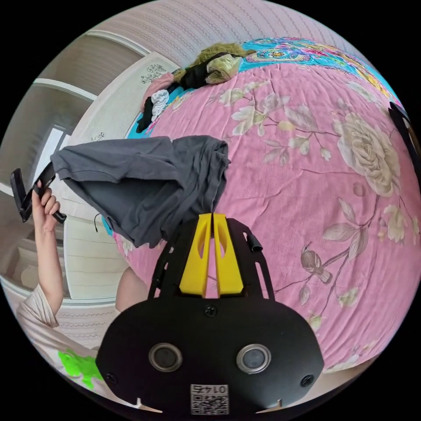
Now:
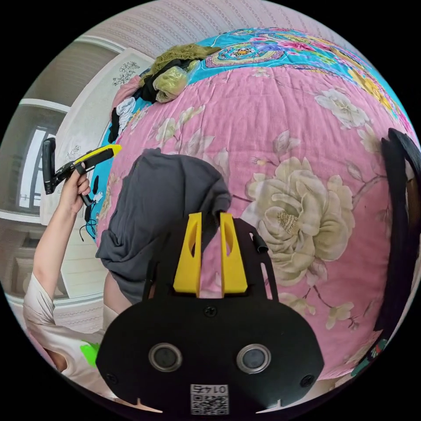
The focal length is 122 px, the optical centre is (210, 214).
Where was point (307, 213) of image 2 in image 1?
[375, 144]
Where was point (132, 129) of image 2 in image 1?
[175, 109]
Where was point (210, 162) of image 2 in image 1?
[294, 111]
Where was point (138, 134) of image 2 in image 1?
[187, 107]
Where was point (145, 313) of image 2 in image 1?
on the gripper
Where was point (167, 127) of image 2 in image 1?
[233, 94]
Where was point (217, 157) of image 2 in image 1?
[299, 108]
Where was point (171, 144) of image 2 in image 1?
[244, 102]
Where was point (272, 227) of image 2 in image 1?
[362, 152]
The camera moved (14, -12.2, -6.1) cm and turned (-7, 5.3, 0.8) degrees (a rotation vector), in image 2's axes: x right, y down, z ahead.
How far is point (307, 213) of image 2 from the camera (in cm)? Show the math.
Same point in image 1: (375, 144)
Lens distortion: too large to triangulate
Estimated depth ≈ 12.2 cm
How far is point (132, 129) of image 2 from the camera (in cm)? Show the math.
Same point in image 1: (175, 109)
Lens distortion: too large to triangulate
Estimated depth ≈ 37.3 cm
